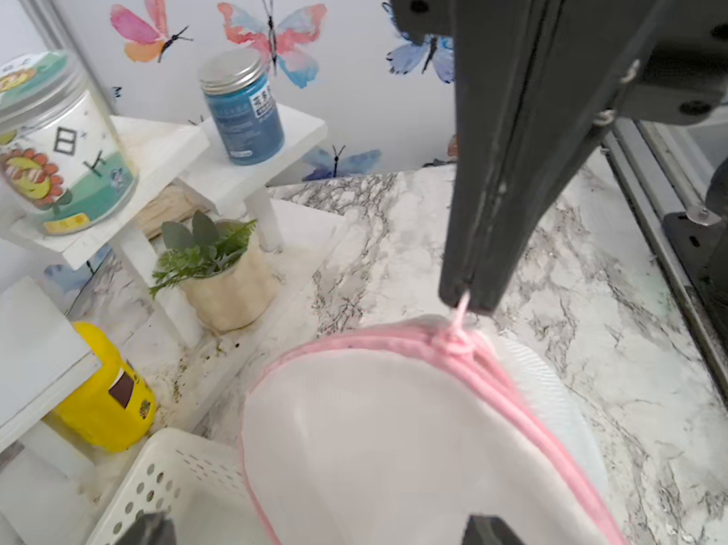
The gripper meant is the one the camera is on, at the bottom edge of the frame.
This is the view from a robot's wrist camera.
**Would you need to slide right to line up with the small potted plant?**
No.

**Quick one: is the yellow bottle leftward of the tool tip?**
Yes.

